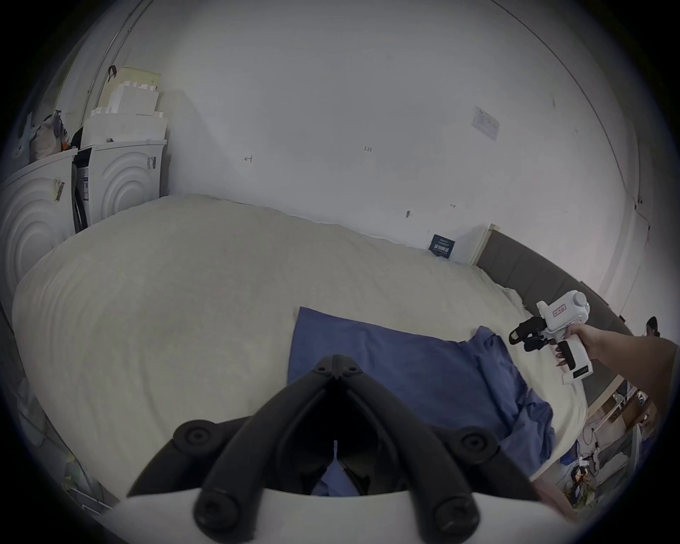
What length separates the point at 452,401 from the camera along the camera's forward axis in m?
0.271

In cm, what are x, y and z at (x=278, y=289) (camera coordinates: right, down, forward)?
(-13.6, 3.7, 42.8)

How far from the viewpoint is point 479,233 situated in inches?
45.98

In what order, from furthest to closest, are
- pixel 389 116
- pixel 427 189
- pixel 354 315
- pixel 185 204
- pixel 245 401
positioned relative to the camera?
1. pixel 427 189
2. pixel 389 116
3. pixel 185 204
4. pixel 354 315
5. pixel 245 401

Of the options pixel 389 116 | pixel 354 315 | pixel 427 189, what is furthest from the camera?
pixel 427 189

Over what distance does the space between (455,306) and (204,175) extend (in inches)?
57.15

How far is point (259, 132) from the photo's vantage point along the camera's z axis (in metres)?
0.873

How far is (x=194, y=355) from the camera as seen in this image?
23.0 cm

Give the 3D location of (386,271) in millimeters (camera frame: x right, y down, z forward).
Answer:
(162, -6, 688)

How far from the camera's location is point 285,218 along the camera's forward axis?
2.994ft

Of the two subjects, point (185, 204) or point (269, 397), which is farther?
point (185, 204)

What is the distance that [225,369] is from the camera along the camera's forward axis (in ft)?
0.764

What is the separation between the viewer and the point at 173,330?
0.808 ft

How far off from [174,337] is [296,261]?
1.247ft

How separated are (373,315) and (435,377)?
19.2 centimetres

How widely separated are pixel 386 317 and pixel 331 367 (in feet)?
1.224

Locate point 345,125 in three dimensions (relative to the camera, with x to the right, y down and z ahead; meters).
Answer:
(0.025, -0.781, 0.883)

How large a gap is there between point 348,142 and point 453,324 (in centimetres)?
98.3

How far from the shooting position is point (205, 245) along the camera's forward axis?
19.40 inches

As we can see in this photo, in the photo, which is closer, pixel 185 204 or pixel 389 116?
pixel 185 204

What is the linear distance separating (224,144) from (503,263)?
1.758 meters

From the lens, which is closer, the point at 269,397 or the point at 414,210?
the point at 269,397

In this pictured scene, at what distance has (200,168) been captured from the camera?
3.043ft
